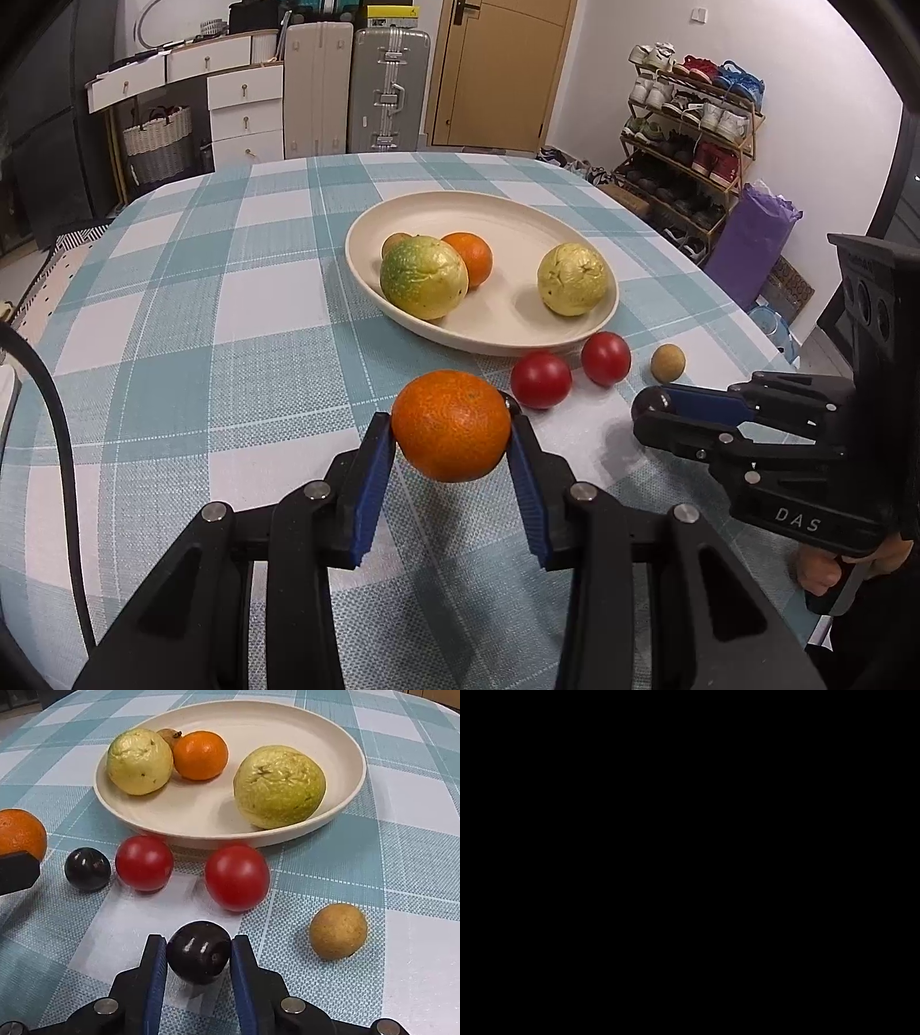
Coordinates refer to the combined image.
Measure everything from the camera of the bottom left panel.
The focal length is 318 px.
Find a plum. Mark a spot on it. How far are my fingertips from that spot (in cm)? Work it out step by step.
Where the fingertips would meet: pixel (199, 956), depth ≈ 12.9 cm
Plum: pixel (198, 952), depth ≈ 11.1 cm
Ahead = object depth − fingertip depth = 11.1 − 12.9 = -1.8 cm
Right of the fingertips ≈ 0.0 cm
Down from the fingertips ≈ -0.6 cm
Total distance = √(ahead² + right² + down²) = √((-1.8)² + 0.0² + (-0.6)²) = 1.9 cm
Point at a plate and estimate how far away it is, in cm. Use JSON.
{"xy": [311, 728], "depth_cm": 24.6}
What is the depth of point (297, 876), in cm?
16.5
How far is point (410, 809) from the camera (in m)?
0.19
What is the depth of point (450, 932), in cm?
12.5
